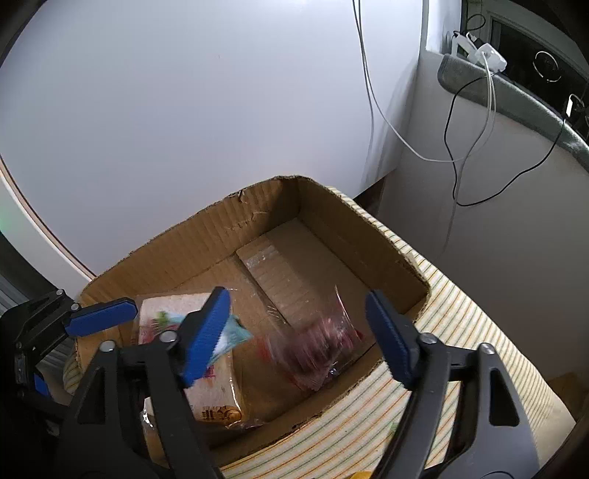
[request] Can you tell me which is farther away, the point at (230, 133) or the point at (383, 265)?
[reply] the point at (230, 133)
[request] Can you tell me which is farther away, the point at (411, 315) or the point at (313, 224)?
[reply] the point at (313, 224)
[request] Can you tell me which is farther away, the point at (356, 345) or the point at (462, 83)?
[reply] the point at (462, 83)
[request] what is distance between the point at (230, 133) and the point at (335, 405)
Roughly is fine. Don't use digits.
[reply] twenty-six centimetres
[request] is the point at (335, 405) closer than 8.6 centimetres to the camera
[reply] nope
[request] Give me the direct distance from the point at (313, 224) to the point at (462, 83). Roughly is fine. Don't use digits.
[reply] thirty-nine centimetres
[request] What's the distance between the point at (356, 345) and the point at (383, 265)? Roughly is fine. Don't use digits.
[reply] seven centimetres
